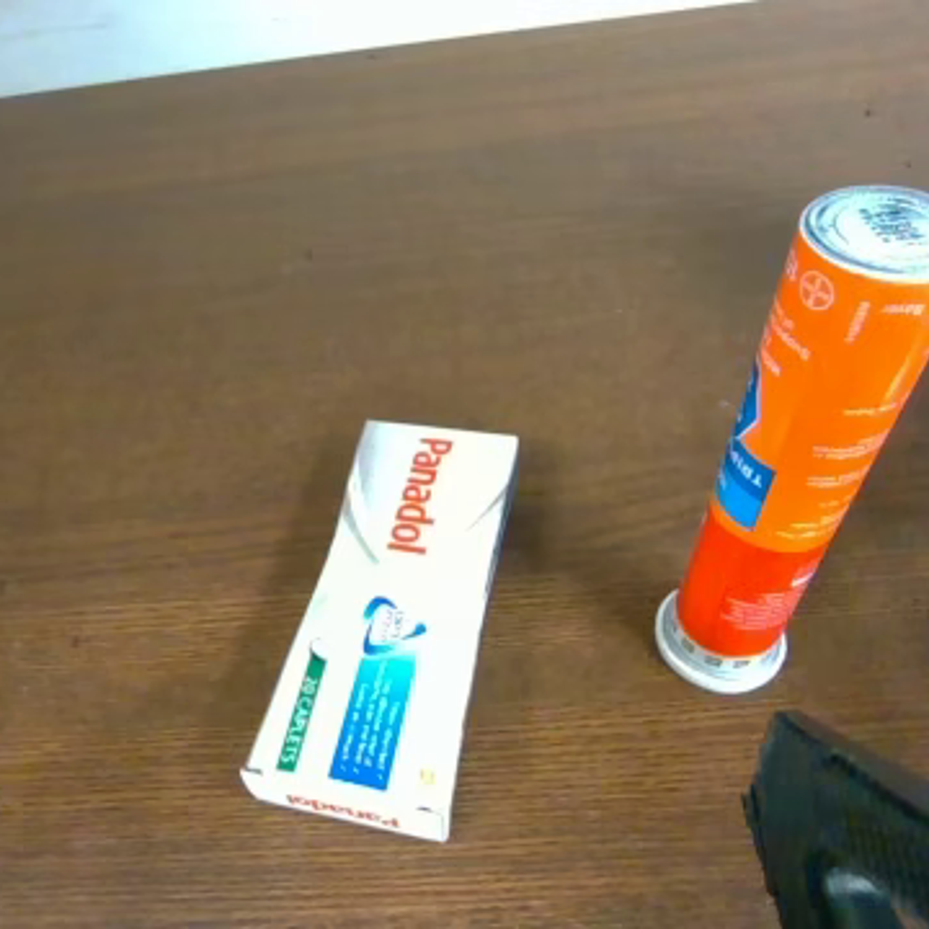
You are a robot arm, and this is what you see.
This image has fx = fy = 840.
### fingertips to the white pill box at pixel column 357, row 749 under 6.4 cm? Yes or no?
No.

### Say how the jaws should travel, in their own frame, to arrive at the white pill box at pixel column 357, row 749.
Right 0.1 cm / down 7.9 cm / forward 8.1 cm.

